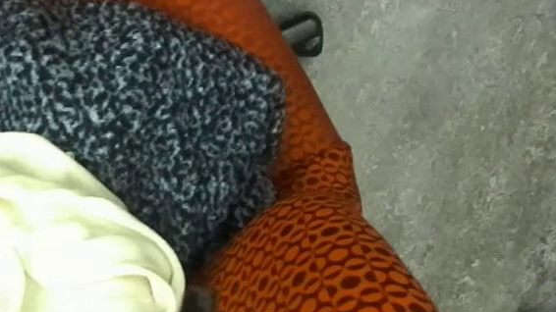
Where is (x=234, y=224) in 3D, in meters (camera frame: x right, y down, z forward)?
(-0.041, 0.064, 0.665)

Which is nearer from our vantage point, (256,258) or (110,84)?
(256,258)

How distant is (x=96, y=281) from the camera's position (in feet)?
1.715

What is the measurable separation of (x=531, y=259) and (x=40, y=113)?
42.29 inches

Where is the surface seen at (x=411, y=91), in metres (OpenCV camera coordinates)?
(0.233, -0.111, 1.284)

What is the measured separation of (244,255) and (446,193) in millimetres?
875

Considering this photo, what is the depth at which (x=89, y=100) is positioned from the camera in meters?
0.600

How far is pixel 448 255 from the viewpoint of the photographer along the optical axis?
137.6 centimetres

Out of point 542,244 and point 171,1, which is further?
point 542,244

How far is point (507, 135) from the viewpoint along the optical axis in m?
1.321

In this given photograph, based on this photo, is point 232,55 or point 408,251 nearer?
point 232,55

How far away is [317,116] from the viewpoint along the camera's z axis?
0.748 metres

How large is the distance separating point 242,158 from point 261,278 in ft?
0.635

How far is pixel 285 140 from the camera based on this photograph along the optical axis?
726 millimetres

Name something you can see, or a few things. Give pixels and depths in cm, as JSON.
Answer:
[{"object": "white clothing", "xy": [61, 280], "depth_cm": 54.1}, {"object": "knit", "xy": [129, 83], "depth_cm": 61.1}]

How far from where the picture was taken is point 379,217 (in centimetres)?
134.5

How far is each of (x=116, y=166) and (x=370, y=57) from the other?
73.2 centimetres

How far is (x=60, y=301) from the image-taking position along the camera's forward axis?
1.762ft
